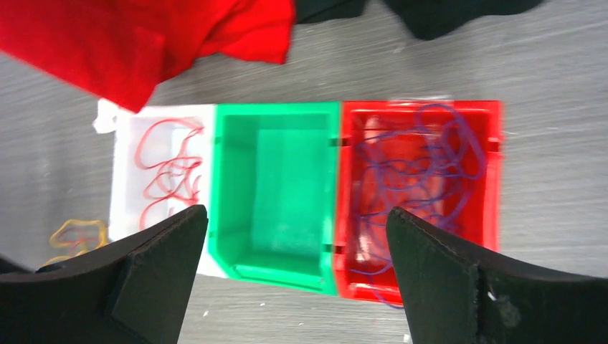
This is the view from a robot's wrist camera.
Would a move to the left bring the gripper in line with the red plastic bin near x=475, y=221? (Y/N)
N
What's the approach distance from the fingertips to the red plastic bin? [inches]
1.8 inches
